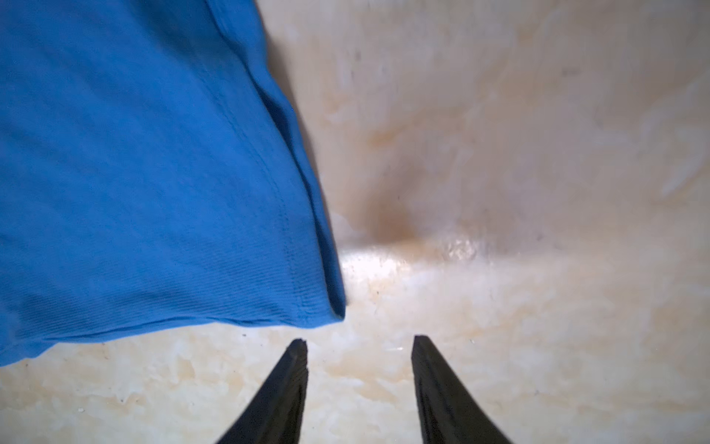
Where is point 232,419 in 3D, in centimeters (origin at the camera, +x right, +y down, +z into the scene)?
(-9.3, 13.9, 18.2)

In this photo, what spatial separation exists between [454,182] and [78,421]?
348 mm

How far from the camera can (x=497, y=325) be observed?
129mm

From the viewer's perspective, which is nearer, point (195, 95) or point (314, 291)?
point (195, 95)

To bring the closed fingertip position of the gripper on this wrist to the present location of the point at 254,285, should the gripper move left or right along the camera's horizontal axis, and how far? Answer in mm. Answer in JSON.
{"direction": "left", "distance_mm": 57}

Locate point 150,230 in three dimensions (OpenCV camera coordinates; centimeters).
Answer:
(-11.3, 0.7, 13.5)

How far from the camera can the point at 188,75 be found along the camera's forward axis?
0.342 feet

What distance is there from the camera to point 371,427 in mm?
164

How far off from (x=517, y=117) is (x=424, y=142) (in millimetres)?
37

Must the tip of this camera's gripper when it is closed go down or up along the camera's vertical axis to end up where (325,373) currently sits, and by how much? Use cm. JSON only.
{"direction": "down", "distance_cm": 4.1}

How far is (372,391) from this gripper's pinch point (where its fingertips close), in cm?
8.0

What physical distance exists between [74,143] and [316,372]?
17.3 cm

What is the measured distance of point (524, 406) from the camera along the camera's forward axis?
142 millimetres

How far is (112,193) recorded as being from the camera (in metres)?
0.129

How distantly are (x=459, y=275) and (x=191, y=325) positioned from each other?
0.542 ft

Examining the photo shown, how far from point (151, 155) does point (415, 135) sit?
0.125 meters

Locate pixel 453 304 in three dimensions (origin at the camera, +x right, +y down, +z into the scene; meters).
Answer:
(0.049, 0.043, 0.129)

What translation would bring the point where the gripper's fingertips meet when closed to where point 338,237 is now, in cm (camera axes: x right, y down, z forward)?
(-0.9, -4.1, 3.3)

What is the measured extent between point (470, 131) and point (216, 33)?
0.113 m

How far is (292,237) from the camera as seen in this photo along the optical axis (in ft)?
0.415

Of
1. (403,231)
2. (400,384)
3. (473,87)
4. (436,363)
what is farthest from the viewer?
(400,384)

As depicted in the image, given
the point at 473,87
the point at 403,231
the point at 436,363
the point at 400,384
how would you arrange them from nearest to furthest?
the point at 436,363 → the point at 473,87 → the point at 403,231 → the point at 400,384

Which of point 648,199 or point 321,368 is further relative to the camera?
point 321,368

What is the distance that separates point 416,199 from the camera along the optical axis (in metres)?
0.117

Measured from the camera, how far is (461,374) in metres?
0.141

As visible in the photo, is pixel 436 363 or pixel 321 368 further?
pixel 321 368

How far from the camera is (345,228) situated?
0.411 feet
